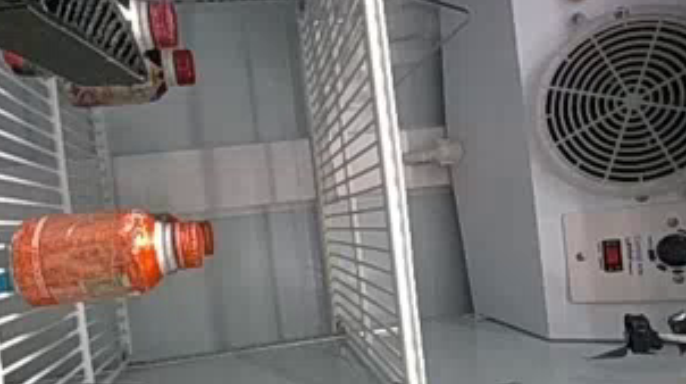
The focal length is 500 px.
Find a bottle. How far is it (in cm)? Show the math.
Pixel: (103, 255)
Opposite edges: (105, 214), (113, 295)
Size in the image = √((113 - 105)² + (295 - 214)²) = 81 px
Physical size ≈ 6.1 cm
Depth = focal length · physical size / size in the image = 500 · 6.1 / 81 = 37.7 cm
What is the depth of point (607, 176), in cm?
48.4
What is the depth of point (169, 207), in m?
0.651
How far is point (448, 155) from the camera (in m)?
0.669
